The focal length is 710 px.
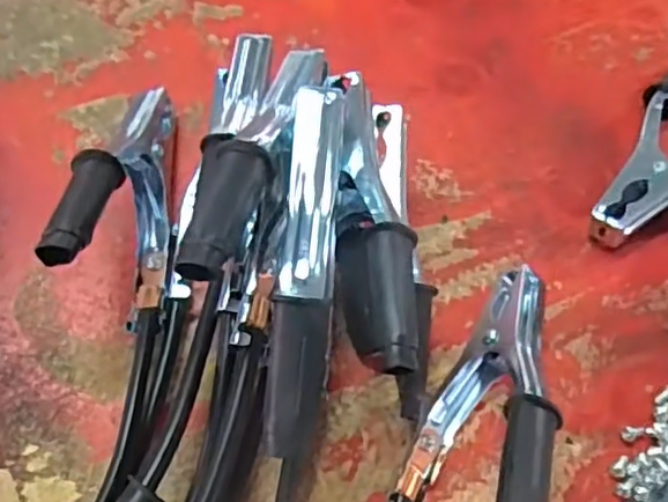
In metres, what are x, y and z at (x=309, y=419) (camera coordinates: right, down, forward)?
(-0.009, 0.063, 0.256)

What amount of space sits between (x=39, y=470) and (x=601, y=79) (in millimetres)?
383

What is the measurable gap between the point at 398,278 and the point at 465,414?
0.319ft

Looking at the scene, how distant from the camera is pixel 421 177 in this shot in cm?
40.8

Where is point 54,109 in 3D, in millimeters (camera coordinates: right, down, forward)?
(-160, -80, 409)

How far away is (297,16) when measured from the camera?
0.452 meters

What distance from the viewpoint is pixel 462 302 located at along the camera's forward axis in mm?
374

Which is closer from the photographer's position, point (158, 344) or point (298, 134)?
point (298, 134)

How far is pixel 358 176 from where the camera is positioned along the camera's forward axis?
0.315m

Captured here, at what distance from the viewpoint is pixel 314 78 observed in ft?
1.142

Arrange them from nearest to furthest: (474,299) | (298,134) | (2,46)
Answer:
(298,134)
(474,299)
(2,46)

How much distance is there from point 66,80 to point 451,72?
8.94 inches

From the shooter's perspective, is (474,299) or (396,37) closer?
(474,299)

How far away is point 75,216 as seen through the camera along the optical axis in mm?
294

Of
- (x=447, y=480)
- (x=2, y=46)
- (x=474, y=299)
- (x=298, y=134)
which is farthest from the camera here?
(x=2, y=46)

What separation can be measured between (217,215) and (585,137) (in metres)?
0.253

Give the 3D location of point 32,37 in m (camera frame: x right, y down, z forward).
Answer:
(-0.181, -0.126, 0.431)

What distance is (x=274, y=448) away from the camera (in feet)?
0.835

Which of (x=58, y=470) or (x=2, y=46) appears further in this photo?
(x=2, y=46)

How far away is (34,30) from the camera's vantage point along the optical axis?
43.3 centimetres

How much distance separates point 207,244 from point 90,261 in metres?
0.139

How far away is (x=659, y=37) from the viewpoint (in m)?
0.467

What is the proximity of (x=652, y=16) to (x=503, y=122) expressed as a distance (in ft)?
0.425
